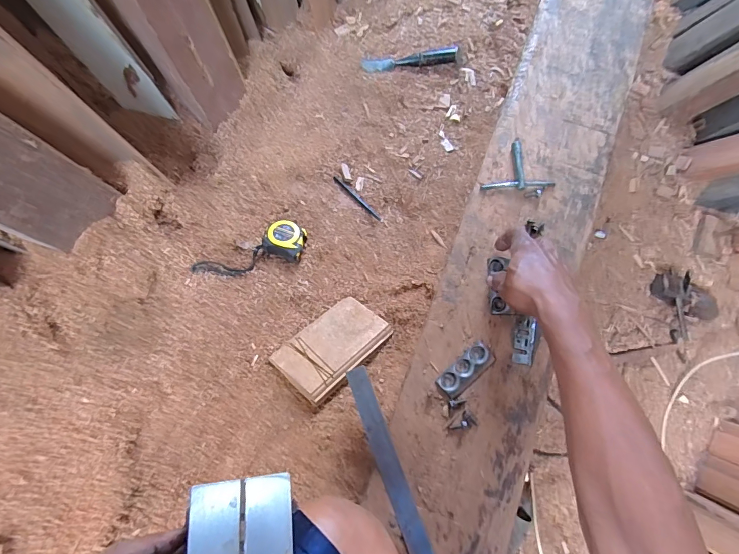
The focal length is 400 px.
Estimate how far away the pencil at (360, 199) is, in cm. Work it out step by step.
Opposite edges: (333, 176), (382, 221)
Actual span parallel to the image plane ≈ 13.2 cm
Span in the image = √((382 − 333)² + (221 − 176)²) = 67 px
Distance from the camera = focal length × actual span ÷ span in the image = 400 × 13.2 ÷ 67 = 78.8 cm
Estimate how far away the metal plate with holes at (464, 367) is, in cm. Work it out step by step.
Opposite edges: (441, 394), (489, 348)
Actual span parallel to the image plane ≈ 8.7 cm
Span in the image = √((489 − 441)² + (394 − 348)²) = 66 px
Distance from the camera = focal length × actual span ÷ span in the image = 400 × 8.7 ÷ 66 = 52.7 cm
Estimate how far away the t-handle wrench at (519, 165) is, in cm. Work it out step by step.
Opposite edges: (480, 185), (554, 184)
Actual span parallel to the image plane ≈ 11.0 cm
Span in the image = √((554 − 480)² + (185 − 184)²) = 74 px
Distance from the camera = focal length × actual span ÷ span in the image = 400 × 11.0 ÷ 74 = 59.5 cm
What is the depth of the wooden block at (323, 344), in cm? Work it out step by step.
Opposite edges: (290, 384), (368, 308)
Actual span parallel to the image plane ≈ 16.5 cm
Span in the image = √((368 − 290)² + (384 − 308)²) = 109 px
Distance from the camera = focal length × actual span ÷ span in the image = 400 × 16.5 ÷ 109 = 60.6 cm
